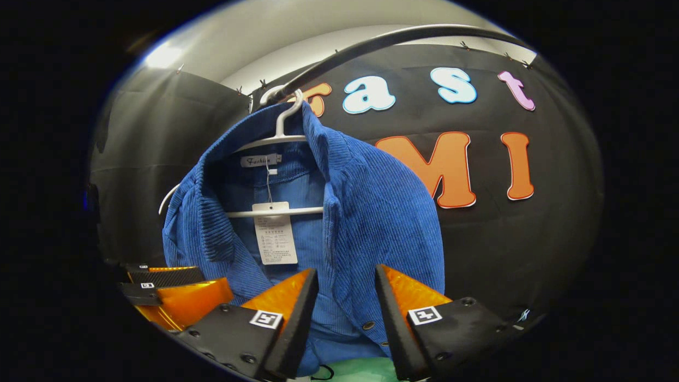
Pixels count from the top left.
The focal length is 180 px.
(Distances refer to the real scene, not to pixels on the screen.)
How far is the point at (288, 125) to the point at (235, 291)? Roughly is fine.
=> Approx. 9 inches
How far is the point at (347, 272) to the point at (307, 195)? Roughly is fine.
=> Approx. 4 inches
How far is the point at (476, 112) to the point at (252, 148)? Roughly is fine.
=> Approx. 32 inches
